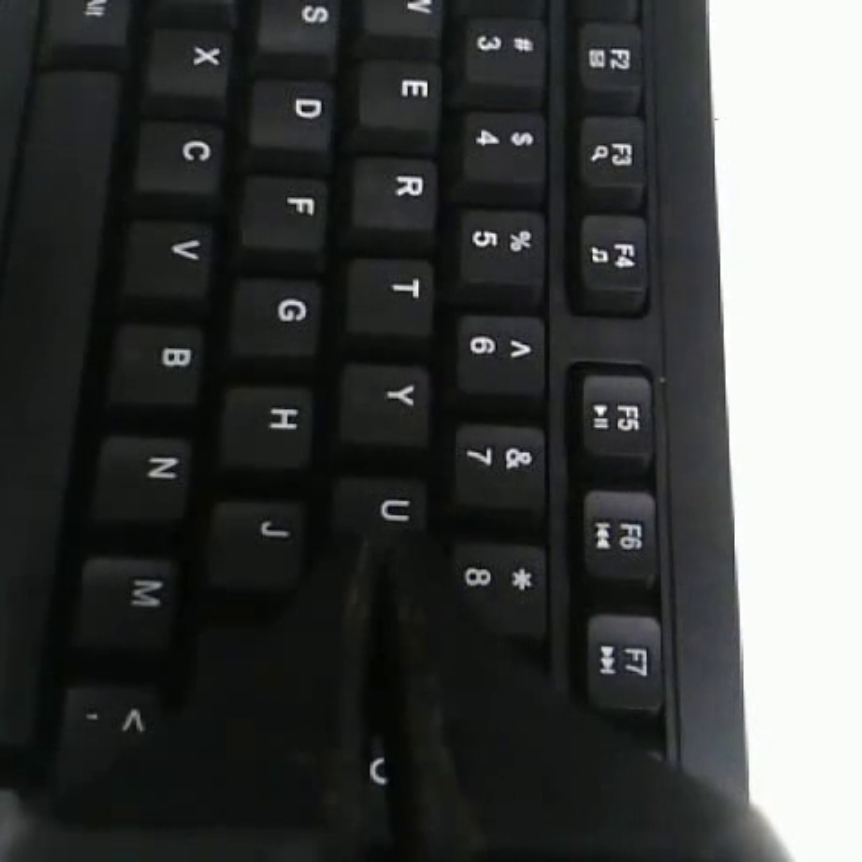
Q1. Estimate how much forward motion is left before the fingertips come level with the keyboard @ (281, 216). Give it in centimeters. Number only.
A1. 5.1

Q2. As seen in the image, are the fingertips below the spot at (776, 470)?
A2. yes

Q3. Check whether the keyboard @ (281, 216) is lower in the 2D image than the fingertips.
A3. no

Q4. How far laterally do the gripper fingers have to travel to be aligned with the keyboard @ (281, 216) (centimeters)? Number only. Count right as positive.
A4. -1.6

